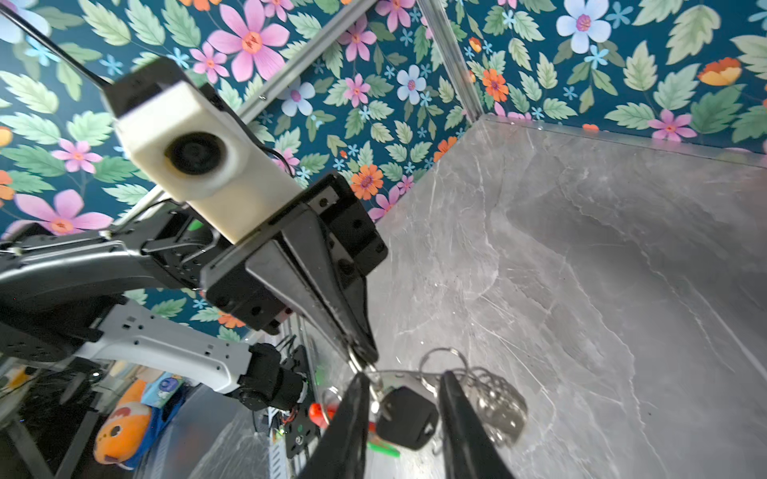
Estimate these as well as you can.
| fingertip plane to the black-fob key | 0.9 centimetres |
| sideways and up-down fingertip shift to the black-fob key | right 0.8 centimetres, then down 4.3 centimetres |
